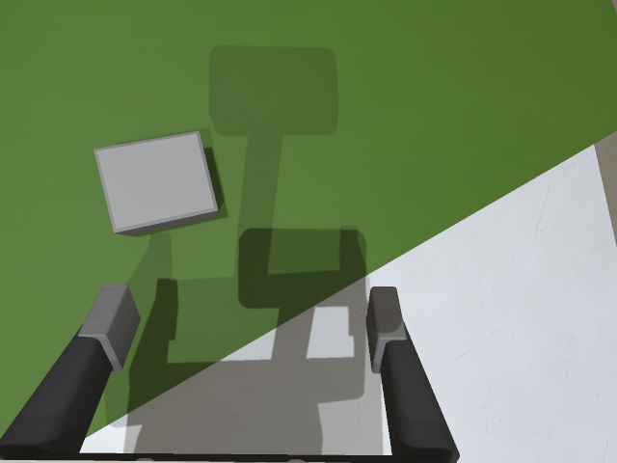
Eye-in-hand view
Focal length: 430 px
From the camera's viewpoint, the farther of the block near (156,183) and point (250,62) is point (250,62).
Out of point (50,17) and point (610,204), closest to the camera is point (50,17).
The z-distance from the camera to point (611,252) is 28.1 centimeters.
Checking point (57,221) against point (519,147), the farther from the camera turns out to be point (519,147).
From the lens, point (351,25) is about 24.3 centimeters away.
